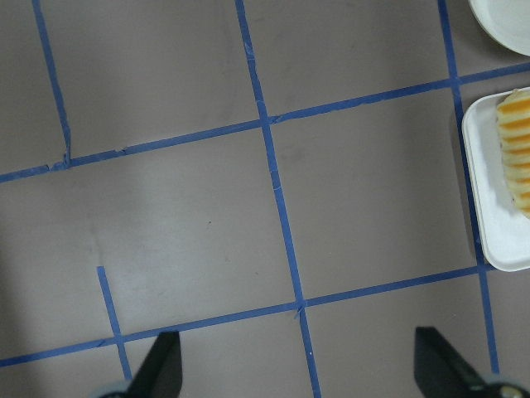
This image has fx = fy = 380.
Could you work out the 3D offset from the gripper's fingertips to the bread? Three numbers please, in centimetres, along the camera axes: x forward, y right, z down. Answer: (27.9, 27.1, -16.0)
